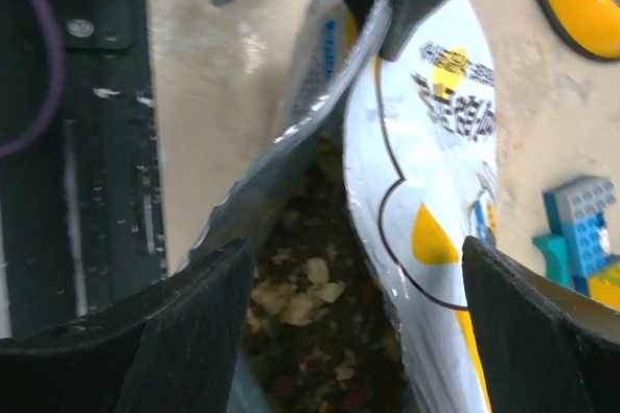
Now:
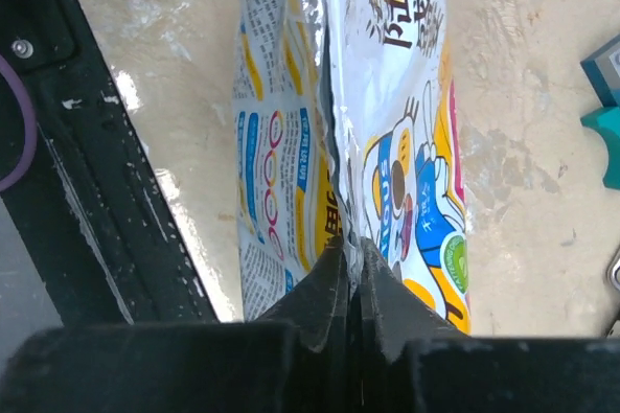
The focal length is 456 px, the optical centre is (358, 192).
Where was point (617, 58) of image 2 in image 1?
[573, 198]
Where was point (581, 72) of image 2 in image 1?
[541, 201]
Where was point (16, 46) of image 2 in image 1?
[74, 23]
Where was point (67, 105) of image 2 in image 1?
[99, 93]
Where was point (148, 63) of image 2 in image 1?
[193, 79]
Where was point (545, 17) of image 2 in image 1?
[525, 149]
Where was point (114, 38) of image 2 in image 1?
[168, 47]
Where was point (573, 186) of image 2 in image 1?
hidden
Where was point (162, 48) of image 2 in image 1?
[210, 71]
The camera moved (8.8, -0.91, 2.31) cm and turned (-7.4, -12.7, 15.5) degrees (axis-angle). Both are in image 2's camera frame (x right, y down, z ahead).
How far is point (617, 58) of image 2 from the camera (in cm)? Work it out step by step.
Same point in image 1: (573, 198)
Lens distortion: small
Corrected for the turn = (573, 198) rotated by (7.4, 12.7, -15.5) degrees = (701, 53)
Disparity in x = 701 − 617 = 84 px
Pixels from centre = 701 − 358 = 343 px
Depth = (focal length × move right − pixels from centre × move ahead) ÷ disparity = (456 × 8.8 − 343 × 2.31) ÷ 84 = (4012.8 − 792.33) ÷ 84 = 3220.47 ÷ 84 = 38.3 cm
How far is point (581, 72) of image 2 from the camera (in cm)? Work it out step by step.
Same point in image 1: (541, 201)
Lens distortion: small
Corrected for the turn = (541, 201) rotated by (7.4, 12.7, -15.5) degrees = (661, 68)
Disparity in x = 661 − 581 = 80 px
Pixels from centre = 661 − 358 = 303 px
Depth = (focal length × move right − pixels from centre × move ahead) ÷ disparity = (456 × 8.8 − 303 × 2.31) ÷ 80 = (4012.8 − 699.93) ÷ 80 = 3312.87 ÷ 80 = 41.4 cm
